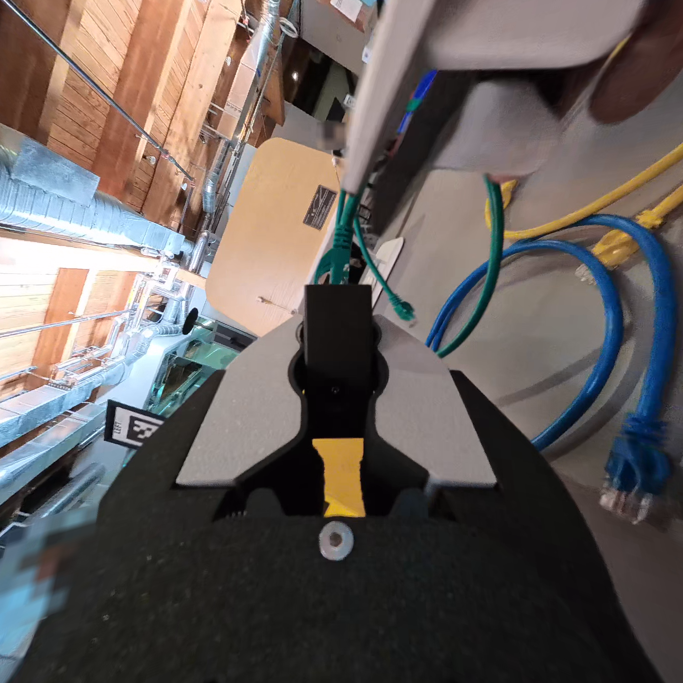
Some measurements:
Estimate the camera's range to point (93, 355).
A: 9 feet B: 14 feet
B
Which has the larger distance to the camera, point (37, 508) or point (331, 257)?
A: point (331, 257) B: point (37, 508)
B
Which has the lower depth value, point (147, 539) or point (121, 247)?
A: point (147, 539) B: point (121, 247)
A
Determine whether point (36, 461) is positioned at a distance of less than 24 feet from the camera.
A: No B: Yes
B
